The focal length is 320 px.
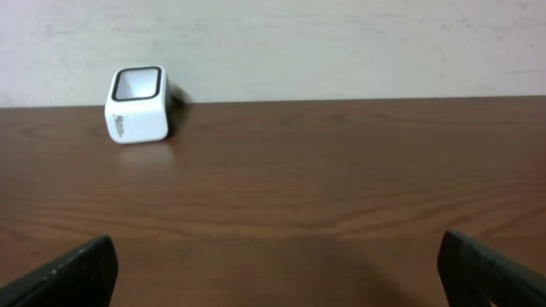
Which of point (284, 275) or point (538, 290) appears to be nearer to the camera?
point (538, 290)

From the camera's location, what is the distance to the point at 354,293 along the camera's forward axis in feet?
0.88

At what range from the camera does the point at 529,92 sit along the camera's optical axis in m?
0.59

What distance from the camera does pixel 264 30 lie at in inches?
21.28

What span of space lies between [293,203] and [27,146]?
440 millimetres

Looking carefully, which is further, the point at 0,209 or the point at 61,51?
the point at 61,51

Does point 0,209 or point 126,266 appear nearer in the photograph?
point 126,266

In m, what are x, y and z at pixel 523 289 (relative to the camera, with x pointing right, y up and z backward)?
(0.051, -0.028, -0.066)

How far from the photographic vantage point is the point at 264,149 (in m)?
0.47

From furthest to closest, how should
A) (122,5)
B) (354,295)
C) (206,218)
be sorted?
(122,5), (206,218), (354,295)

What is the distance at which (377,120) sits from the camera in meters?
0.53

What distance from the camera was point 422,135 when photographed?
48.1 cm

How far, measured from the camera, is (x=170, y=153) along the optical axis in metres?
0.47

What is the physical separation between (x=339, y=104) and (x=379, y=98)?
0.271 feet

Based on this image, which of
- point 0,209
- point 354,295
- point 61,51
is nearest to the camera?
point 354,295

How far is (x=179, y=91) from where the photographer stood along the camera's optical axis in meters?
0.60

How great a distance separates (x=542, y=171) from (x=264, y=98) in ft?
1.41

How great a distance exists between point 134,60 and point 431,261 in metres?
0.56

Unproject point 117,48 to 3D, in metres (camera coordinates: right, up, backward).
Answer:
(-0.279, 0.188, -0.567)

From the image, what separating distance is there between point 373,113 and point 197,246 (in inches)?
14.76

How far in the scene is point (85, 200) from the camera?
38.3 centimetres

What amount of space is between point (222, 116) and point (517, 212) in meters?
0.43

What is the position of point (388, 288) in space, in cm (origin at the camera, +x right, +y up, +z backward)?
(9.7, -11.4, -27.0)
